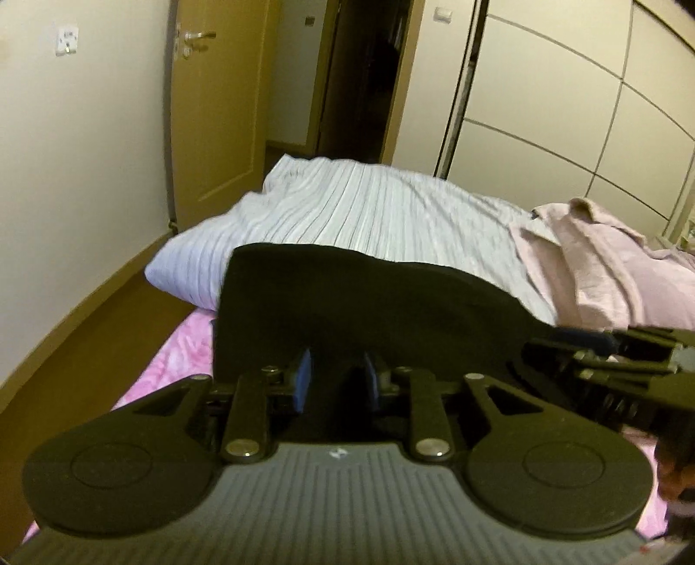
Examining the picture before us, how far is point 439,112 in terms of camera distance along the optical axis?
151.1 centimetres

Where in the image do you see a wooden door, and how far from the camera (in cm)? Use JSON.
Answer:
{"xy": [213, 109], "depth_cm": 125.7}

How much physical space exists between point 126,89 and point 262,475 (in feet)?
4.121

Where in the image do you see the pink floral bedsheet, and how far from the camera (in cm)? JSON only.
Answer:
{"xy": [174, 361], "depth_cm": 37.0}

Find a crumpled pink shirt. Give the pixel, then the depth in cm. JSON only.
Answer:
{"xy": [608, 270], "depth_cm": 34.9}

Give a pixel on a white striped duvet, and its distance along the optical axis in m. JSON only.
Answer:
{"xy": [369, 209], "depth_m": 0.546}

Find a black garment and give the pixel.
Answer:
(369, 304)

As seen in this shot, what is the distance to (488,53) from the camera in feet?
4.131

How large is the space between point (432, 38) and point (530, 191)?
1.020 meters

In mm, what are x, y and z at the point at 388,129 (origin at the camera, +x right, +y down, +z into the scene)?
(281, -815, 1640)

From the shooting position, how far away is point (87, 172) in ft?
2.688

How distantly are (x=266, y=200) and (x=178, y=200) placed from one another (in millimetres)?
992

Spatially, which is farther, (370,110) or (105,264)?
(370,110)

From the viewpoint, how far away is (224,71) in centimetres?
118.6

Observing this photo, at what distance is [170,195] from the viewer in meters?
1.307

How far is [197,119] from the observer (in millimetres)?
1193

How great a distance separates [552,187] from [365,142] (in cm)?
182.7

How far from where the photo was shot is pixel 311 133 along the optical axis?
264.5 centimetres

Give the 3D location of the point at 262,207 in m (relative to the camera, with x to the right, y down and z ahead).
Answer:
(-0.126, -0.120, 0.531)

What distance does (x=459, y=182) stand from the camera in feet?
5.595

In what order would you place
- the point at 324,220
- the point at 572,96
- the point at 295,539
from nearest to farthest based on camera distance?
1. the point at 295,539
2. the point at 324,220
3. the point at 572,96

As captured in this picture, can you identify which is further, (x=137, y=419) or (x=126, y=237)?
(x=126, y=237)
